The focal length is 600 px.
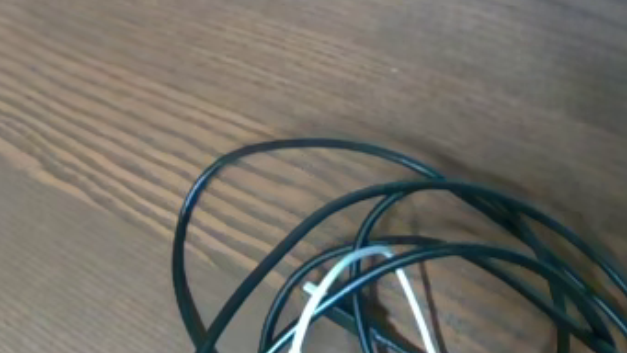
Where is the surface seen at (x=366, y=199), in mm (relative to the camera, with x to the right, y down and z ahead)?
(26, 12, 300)

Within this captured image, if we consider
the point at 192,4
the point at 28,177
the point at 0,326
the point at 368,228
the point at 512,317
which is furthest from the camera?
the point at 192,4

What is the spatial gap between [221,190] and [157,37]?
11.1cm

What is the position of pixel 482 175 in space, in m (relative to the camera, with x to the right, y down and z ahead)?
(0.082, 0.000, 0.295)

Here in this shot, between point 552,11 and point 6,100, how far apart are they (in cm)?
32.0

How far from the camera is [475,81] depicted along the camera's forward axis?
1.031 ft

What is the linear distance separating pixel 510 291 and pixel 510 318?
1.3 cm

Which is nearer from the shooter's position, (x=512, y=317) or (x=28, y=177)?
(x=512, y=317)

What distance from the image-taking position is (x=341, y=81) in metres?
0.33

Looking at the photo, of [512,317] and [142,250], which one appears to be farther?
[142,250]

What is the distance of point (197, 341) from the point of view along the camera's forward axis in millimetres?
289

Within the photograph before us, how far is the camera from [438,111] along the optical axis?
31.2 centimetres

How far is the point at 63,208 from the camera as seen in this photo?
33.1 centimetres

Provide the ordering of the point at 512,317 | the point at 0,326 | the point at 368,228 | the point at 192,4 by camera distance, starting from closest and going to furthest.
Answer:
the point at 512,317 → the point at 368,228 → the point at 0,326 → the point at 192,4

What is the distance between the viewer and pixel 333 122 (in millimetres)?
320

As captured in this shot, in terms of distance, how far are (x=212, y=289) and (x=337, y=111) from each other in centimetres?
11.4

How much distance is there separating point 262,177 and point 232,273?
2.08 inches

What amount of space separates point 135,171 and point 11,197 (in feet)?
0.26

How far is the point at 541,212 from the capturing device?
0.28 metres

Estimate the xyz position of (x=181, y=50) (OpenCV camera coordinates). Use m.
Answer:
(-0.078, -0.074, 0.356)

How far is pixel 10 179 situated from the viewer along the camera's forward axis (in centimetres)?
34.5

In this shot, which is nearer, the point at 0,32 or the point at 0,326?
the point at 0,326

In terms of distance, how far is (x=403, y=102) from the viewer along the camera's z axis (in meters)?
0.32
